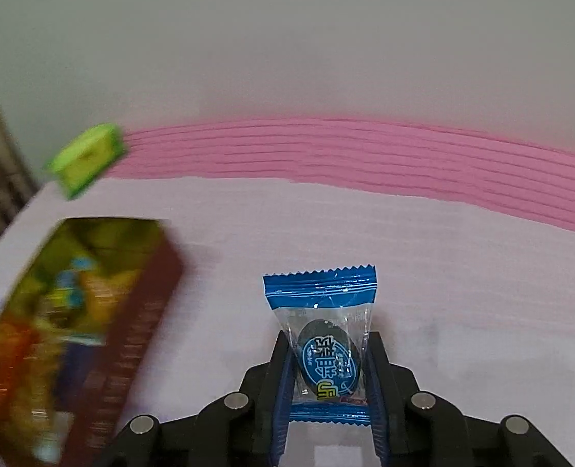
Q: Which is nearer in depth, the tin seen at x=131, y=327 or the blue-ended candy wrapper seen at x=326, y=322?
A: the blue-ended candy wrapper
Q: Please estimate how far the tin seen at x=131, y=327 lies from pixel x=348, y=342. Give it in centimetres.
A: 16.1 centimetres
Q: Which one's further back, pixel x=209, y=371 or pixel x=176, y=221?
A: pixel x=176, y=221
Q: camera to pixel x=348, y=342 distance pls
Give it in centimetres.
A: 10.8 centimetres
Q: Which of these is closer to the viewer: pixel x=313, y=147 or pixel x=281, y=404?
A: pixel x=281, y=404
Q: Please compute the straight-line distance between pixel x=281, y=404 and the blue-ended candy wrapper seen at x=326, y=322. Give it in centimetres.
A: 3.8 centimetres
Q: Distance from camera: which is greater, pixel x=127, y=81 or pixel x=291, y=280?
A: pixel x=127, y=81
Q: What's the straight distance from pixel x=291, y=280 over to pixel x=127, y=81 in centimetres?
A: 53.8 centimetres
